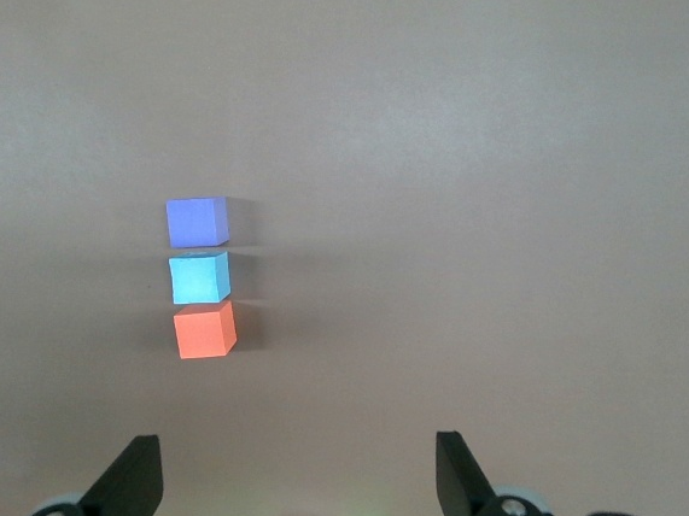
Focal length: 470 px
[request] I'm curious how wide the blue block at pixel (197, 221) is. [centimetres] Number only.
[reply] 7.5
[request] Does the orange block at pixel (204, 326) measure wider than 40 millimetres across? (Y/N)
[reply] Y.
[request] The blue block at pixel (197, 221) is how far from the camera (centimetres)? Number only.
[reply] 57.8
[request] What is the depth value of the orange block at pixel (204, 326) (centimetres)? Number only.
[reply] 60.8
